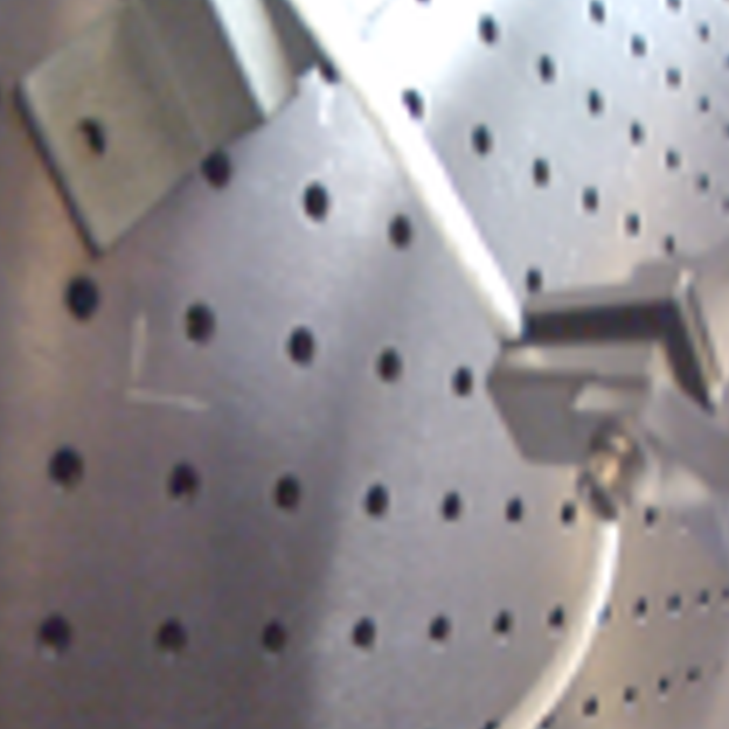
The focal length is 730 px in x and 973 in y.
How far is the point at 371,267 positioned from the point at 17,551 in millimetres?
92

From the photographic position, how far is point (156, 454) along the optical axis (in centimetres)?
14.1

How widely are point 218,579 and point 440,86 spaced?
0.107 m

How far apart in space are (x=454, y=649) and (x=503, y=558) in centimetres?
2.4

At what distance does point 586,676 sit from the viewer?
22.7 centimetres

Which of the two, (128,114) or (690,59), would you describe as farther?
(690,59)

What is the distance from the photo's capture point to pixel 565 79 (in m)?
0.213

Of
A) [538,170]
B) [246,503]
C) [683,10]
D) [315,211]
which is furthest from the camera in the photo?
[683,10]

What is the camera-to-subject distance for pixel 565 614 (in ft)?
0.718

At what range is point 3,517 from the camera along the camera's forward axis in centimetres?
12.3

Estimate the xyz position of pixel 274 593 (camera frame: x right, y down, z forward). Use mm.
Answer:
(-20, 38, 158)

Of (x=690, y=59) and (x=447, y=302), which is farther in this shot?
(x=690, y=59)

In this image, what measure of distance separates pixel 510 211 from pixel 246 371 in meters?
0.086

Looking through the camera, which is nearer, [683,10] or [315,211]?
[315,211]

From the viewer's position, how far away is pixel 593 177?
0.726 ft

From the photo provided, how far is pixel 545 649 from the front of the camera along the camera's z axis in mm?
213

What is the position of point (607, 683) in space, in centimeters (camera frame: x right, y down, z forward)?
(8.4, 8.3, 23.5)

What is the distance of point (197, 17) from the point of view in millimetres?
121

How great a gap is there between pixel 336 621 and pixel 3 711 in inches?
3.05

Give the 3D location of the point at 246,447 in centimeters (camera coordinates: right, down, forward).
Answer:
(-2.5, 1.3, 15.3)

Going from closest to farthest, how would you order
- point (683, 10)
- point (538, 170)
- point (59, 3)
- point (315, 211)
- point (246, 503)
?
point (59, 3) → point (246, 503) → point (315, 211) → point (538, 170) → point (683, 10)

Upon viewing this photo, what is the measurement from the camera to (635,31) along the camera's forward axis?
23.6 cm
